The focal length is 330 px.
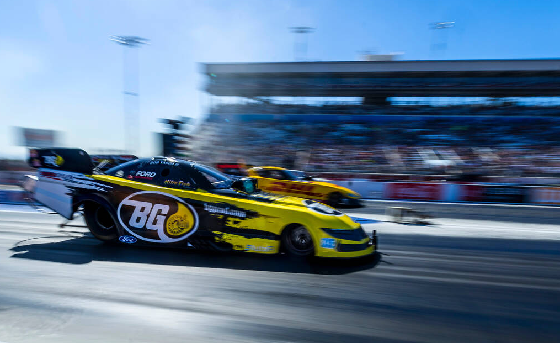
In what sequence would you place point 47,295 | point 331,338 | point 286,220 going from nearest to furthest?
point 331,338
point 47,295
point 286,220

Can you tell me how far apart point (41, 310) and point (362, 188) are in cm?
1186

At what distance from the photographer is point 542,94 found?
23970 mm

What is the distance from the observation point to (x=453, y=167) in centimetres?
1780

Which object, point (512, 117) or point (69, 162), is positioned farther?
point (512, 117)

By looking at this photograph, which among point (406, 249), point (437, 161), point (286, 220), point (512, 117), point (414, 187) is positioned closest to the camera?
point (286, 220)

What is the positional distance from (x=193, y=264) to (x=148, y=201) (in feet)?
3.69

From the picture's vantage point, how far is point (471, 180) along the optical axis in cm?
1535

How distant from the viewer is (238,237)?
419 centimetres

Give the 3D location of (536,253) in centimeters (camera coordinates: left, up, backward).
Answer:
(-379, -122, -480)

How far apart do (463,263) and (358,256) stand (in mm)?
1435

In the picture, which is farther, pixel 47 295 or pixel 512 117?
pixel 512 117

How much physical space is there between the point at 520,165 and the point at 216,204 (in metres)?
18.8

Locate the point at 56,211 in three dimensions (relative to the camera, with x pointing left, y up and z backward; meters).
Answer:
(3.32, -0.60, -5.10)

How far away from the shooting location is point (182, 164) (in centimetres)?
469

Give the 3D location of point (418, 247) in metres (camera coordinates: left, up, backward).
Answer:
(-2.10, -1.16, -4.99)

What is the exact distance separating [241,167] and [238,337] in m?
11.7

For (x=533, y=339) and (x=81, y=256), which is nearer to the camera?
(x=533, y=339)

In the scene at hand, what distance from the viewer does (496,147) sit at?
19765 millimetres

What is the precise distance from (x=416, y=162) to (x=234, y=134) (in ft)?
45.5

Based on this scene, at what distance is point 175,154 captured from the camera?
13.9m

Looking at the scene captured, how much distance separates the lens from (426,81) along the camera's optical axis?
25761 millimetres

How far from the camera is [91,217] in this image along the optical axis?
194 inches
